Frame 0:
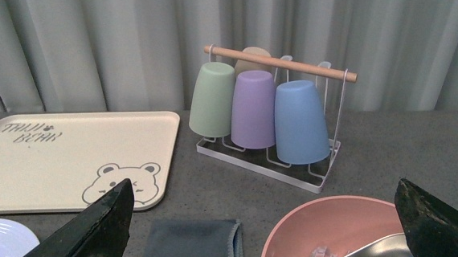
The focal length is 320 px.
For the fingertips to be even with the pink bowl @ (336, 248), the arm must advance 154 mm.
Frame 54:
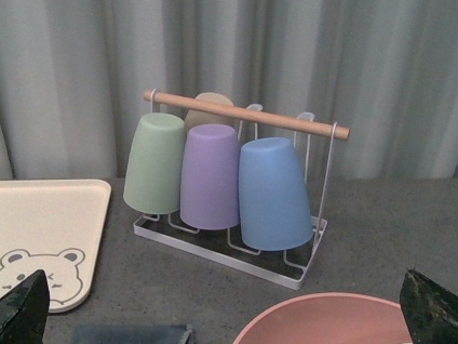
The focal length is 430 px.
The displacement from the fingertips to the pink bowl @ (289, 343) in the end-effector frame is 78 mm to the right, 213 mm down and 159 mm forward.
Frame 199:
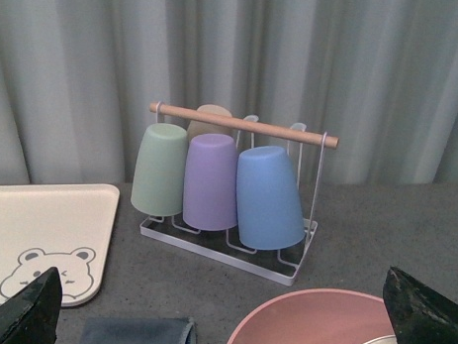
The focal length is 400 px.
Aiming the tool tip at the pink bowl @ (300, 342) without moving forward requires 97 mm to the right and 223 mm down.
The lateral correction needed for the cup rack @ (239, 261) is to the right.
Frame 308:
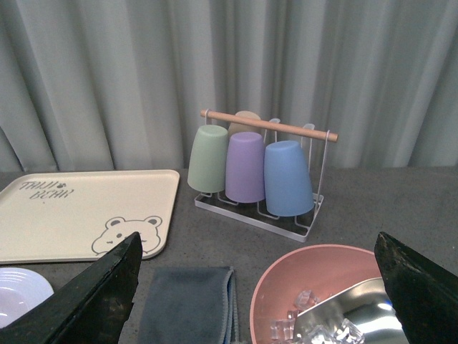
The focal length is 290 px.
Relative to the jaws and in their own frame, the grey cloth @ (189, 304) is 60 mm to the left, 266 mm down and 163 mm forward.
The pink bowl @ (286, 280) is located 259 mm from the end effector's fingertips.
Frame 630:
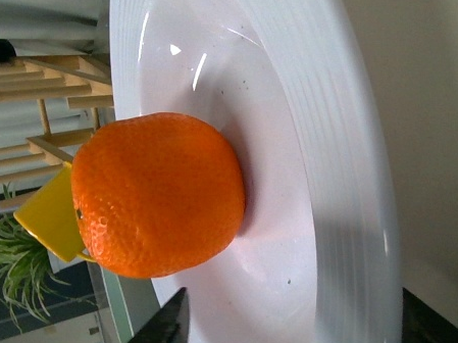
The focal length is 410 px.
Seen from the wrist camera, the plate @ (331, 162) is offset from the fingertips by 7 mm to the right.
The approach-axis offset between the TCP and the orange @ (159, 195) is 48 mm.
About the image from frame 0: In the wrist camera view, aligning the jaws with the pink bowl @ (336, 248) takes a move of 106 mm to the right and 232 mm down.
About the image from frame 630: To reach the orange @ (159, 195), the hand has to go left.
